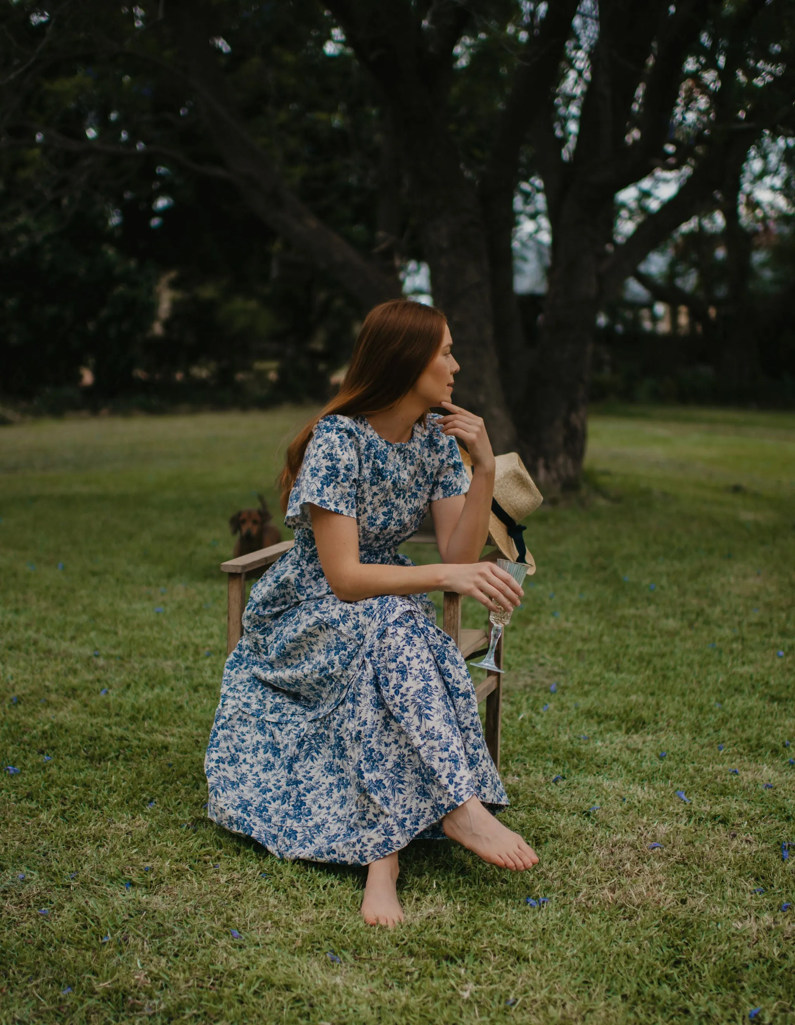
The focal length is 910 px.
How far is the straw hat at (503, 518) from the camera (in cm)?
279.1
